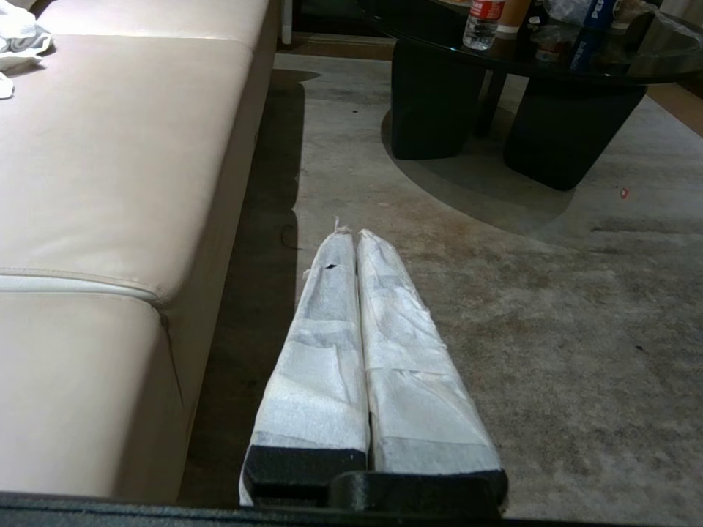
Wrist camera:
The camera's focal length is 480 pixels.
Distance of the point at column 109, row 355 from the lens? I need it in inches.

About 14.4 inches.

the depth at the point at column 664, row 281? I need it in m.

Maybe 1.211 meters.

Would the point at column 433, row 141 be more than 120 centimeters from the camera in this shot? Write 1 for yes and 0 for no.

1

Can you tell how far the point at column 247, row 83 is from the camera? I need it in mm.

Maybe 871 millimeters.

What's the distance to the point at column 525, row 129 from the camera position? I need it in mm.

Somewhere near 1445 millimeters.

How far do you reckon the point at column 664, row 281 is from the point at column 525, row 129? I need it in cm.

roughly 55.1 centimeters

